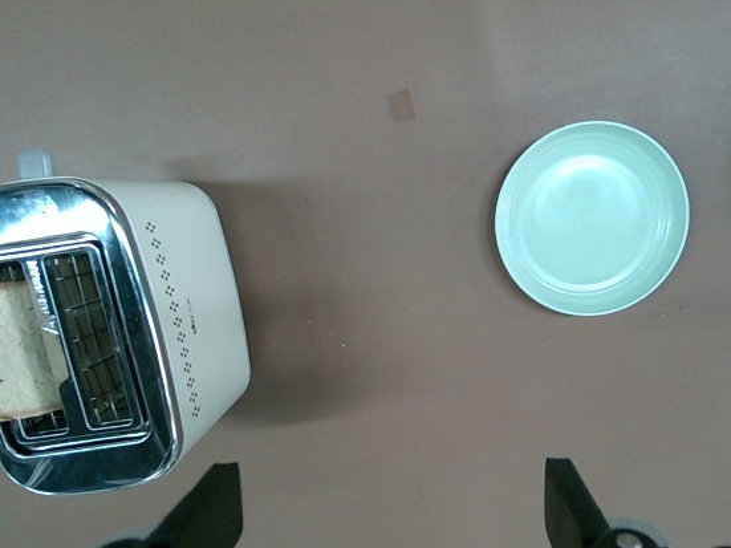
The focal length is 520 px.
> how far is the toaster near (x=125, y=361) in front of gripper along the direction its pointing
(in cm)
22.8 cm
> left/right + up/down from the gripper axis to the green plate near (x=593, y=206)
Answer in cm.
right 18.3 cm, up 10.4 cm
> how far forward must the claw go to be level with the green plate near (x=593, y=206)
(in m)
0.387 m
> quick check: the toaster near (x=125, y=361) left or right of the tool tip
left
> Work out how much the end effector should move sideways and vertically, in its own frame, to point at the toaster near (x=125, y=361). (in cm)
left 22.4 cm, down 2.2 cm
